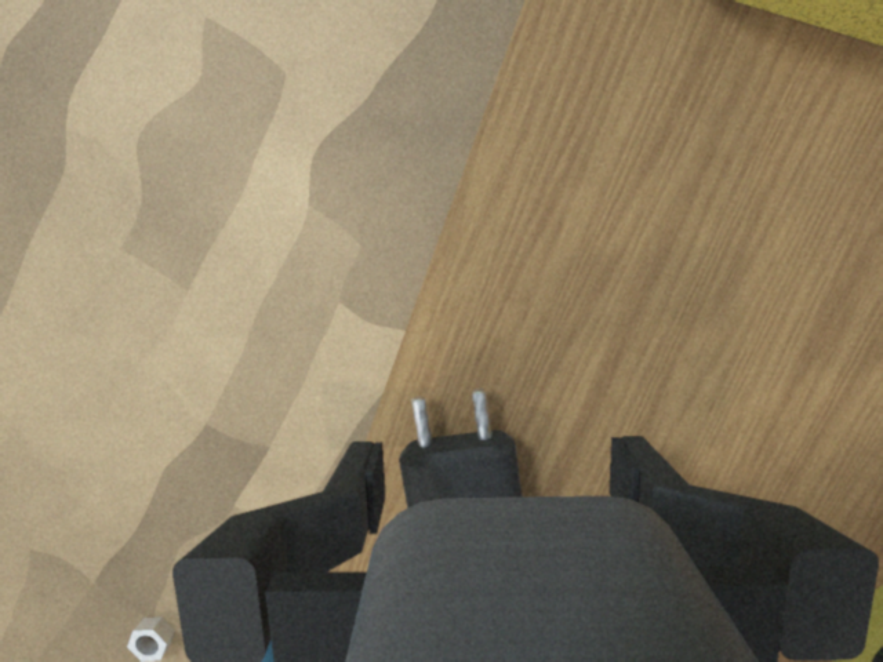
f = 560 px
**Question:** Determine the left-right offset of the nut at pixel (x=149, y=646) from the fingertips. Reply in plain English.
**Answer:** 12.5 centimeters left to line up with the nut at pixel (x=149, y=646).

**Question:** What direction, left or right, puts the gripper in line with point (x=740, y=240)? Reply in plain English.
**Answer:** My answer: right.

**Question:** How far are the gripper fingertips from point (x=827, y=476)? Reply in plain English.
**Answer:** The gap is 11.5 centimeters.

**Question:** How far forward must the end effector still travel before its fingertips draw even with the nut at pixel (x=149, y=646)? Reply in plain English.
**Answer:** Close to 3.0 centimeters.

